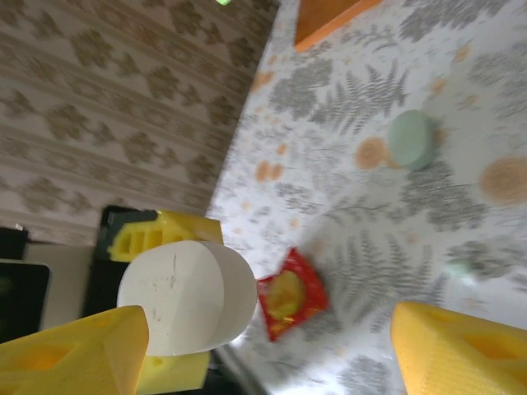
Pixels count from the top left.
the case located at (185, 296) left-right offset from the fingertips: Left 29 millimetres
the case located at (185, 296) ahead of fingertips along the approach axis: 16 millimetres
